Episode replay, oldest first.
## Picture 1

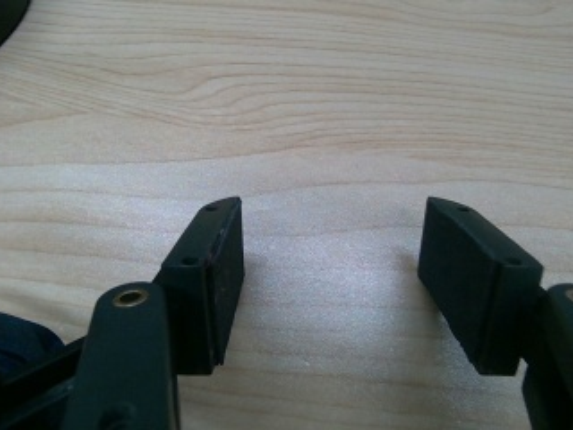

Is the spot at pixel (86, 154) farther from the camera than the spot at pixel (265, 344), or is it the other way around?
The spot at pixel (86, 154)

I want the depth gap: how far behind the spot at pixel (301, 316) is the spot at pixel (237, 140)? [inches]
1.2 in

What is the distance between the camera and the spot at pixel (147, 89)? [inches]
5.8 in

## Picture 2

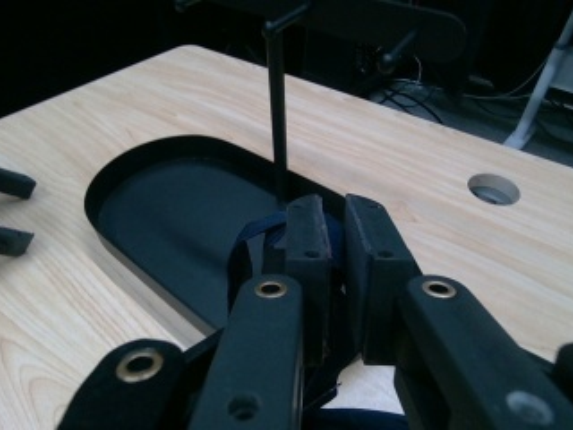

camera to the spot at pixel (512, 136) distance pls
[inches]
58.7 in

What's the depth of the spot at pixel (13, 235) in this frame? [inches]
12.5 in

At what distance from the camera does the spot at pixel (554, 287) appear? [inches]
11.6 in

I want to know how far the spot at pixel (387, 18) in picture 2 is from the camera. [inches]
8.1 in

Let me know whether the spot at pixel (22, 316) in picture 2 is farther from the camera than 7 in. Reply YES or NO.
YES

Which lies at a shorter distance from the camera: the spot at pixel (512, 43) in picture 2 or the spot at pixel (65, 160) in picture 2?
The spot at pixel (65, 160) in picture 2

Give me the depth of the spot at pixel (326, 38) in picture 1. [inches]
6.2 in

